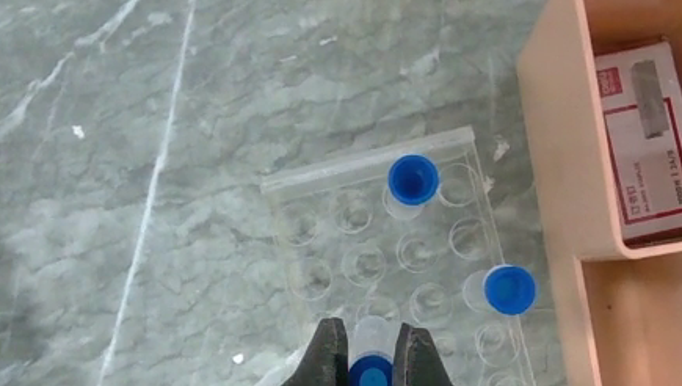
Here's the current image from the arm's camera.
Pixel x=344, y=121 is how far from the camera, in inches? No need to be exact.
roughly 11 inches

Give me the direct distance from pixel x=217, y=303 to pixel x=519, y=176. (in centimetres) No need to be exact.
roughly 13 centimetres

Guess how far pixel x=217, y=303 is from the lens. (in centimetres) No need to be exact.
roughly 27 centimetres

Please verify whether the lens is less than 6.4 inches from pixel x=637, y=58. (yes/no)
no

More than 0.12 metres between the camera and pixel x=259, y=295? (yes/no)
yes

